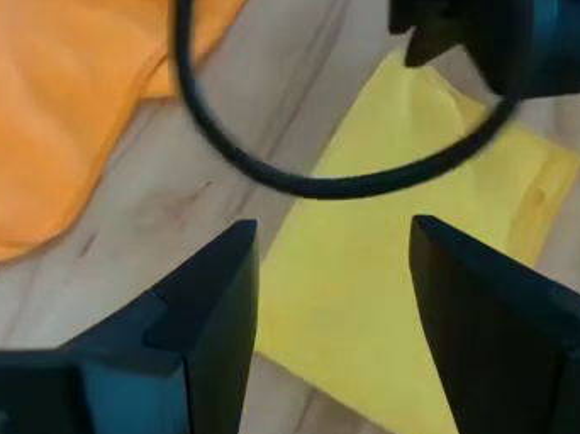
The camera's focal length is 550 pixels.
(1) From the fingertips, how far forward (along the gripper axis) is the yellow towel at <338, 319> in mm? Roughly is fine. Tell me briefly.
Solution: Roughly 158 mm ahead of the tips.
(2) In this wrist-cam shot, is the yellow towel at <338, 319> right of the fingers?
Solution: Yes
